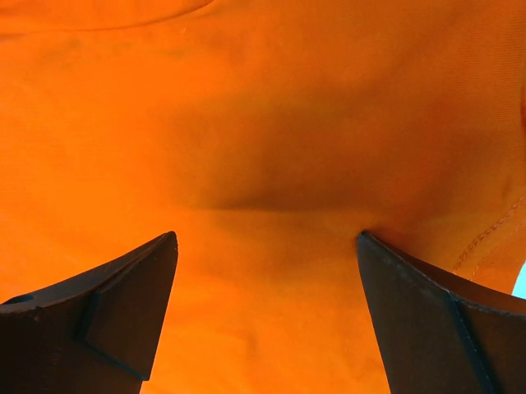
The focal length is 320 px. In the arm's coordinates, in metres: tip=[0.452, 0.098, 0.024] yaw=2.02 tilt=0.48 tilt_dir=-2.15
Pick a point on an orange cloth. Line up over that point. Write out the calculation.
Orange cloth: at (263, 139)
Going straight down, the gripper lands at: (272, 229)
Error right in the picture: about -0.003 m
Error up in the picture: about 0.046 m
Picture right, in the arm's axes = (cos(yaw), sin(yaw)) = (cos(2.02), sin(2.02)) = (-0.434, 0.901)
Picture up, in the arm's axes = (-sin(yaw), cos(yaw)) = (-0.901, -0.434)
Move = error right * picture right + error up * picture up = -0.003 * (-0.434, 0.901) + 0.046 * (-0.901, -0.434) = (-0.040, -0.023) m
New position = tip + move = (0.452, 0.098) + (-0.040, -0.023) = (0.412, 0.075) m
Distance to move = sqrt((-0.040)^2 + (-0.023)^2) = 0.046 m
Lined up before moving (within 0.02 m)? 0.046 >= 0.02, so no
